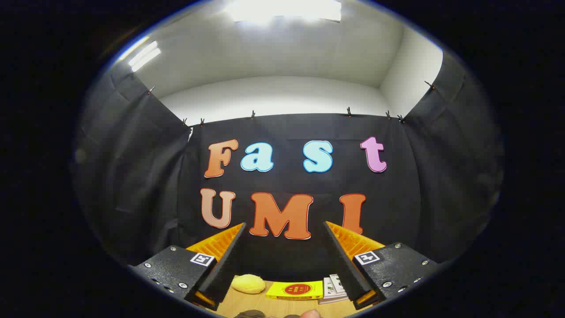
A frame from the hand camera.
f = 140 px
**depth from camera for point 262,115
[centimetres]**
approximately 125.3 centimetres

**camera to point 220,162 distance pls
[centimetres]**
approximately 99.8 centimetres

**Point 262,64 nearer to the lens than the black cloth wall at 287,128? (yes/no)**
no

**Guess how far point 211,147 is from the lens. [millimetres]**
approximately 1090 millimetres

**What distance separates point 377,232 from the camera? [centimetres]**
approximately 60.6 centimetres

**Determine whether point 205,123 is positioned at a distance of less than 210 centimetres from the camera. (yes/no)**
yes

